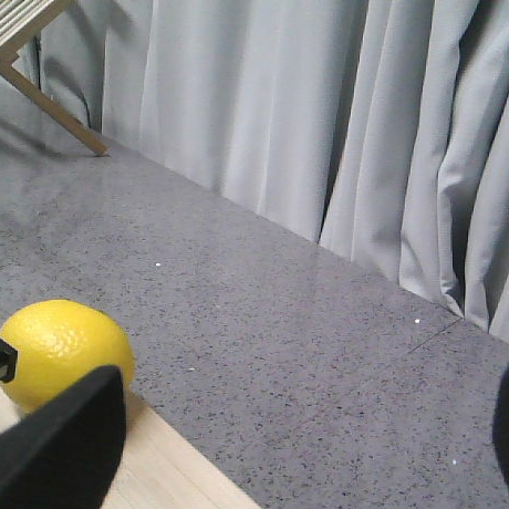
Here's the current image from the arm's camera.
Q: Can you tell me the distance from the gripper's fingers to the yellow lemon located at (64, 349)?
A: ~22.2 centimetres
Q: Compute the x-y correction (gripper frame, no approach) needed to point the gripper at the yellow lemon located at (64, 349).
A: 13.4 centimetres left and 7.9 centimetres down
